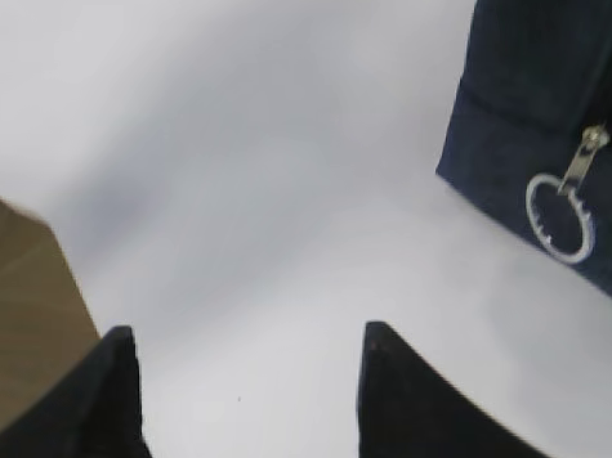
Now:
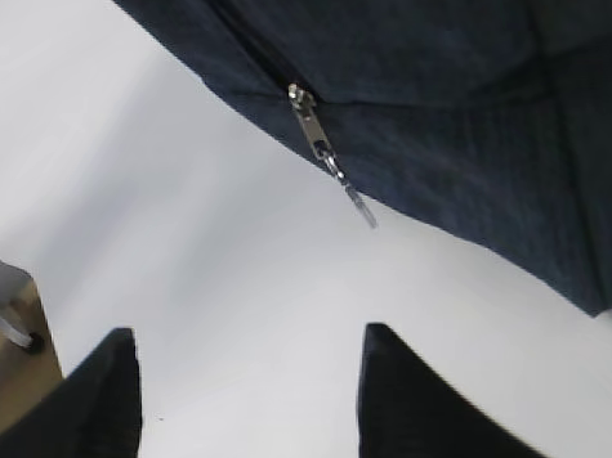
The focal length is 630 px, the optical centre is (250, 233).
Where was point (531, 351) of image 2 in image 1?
out of view
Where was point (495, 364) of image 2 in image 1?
[601, 389]
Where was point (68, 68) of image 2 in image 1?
[95, 3]
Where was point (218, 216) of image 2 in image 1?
[303, 205]
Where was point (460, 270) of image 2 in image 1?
[568, 306]
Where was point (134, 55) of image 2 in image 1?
[189, 16]
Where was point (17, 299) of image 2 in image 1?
out of view
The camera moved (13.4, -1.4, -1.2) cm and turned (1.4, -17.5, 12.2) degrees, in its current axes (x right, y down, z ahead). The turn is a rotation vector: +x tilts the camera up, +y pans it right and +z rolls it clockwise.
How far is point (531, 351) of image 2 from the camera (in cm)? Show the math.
Match in image 1: out of view, so can't triangulate
Depth by eye ≈ 19.8 cm
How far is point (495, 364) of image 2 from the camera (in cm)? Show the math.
Match in image 1: (601, 389)
Lens distortion: small
With the camera's turn undone = (601, 389) rotated by (-1.4, 17.5, -12.2) degrees = (958, 327)
Parallax in x = 958 - 495 = 463 px
Pixels from centre = 958 - 250 = 708 px
Depth = (focal length * move right - pixels from centre * move ahead) / parallax = (630 * 13.4 - 708 * (-1.2)) / 463 = (8442 - (-849.6)) / 463 = 9291.6 / 463 = 20.1 cm
